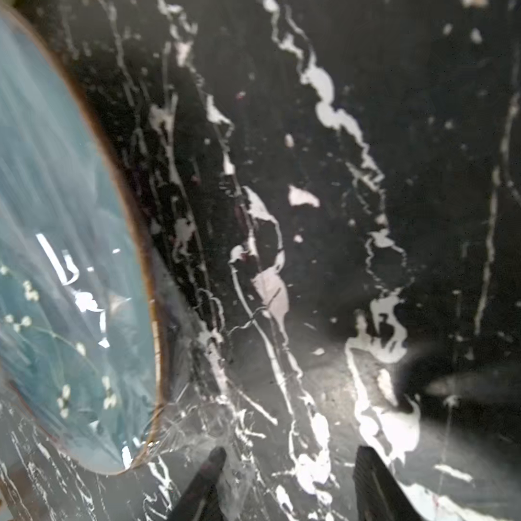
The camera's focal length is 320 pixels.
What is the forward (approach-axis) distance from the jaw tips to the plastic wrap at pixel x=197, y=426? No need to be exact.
about 6 cm

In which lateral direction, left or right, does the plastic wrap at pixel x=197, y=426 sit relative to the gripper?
left

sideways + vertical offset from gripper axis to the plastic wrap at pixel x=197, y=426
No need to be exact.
left by 5 cm and down by 5 cm

